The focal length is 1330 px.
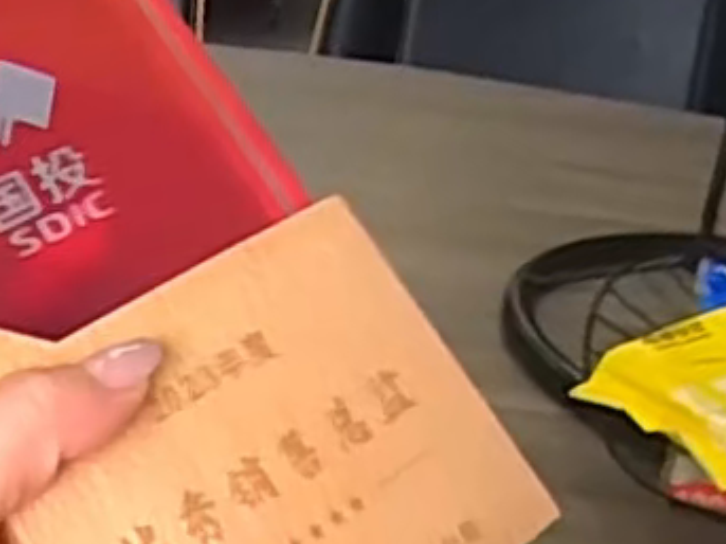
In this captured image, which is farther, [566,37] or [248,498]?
[566,37]

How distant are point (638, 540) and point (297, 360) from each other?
259 millimetres

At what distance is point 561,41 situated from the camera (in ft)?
5.41

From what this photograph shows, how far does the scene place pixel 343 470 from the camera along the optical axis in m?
0.30

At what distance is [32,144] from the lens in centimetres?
32.3

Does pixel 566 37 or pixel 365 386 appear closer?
pixel 365 386

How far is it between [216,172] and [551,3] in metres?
1.34

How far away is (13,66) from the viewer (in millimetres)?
329

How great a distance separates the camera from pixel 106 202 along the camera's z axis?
327 millimetres

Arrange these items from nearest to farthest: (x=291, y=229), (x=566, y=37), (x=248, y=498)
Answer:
(x=248, y=498) < (x=291, y=229) < (x=566, y=37)

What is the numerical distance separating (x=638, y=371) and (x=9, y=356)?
1.023 feet

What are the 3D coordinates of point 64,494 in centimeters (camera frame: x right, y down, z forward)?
(-6.2, 4.6, 27.0)

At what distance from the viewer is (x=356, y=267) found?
0.33 metres

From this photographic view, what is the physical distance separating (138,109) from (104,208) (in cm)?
3.0

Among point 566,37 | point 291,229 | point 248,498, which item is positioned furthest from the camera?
point 566,37

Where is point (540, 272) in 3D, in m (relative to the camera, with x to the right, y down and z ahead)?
(0.087, 0.001, 0.699)

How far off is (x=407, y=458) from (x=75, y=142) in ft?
0.37

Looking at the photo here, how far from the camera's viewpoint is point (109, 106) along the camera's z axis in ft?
1.10

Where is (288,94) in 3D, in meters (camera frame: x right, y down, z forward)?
(-0.059, -0.138, 1.054)

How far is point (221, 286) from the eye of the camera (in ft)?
1.01

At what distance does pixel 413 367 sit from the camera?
12.80 inches

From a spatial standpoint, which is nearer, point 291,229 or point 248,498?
point 248,498

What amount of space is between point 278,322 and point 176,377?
0.098 ft
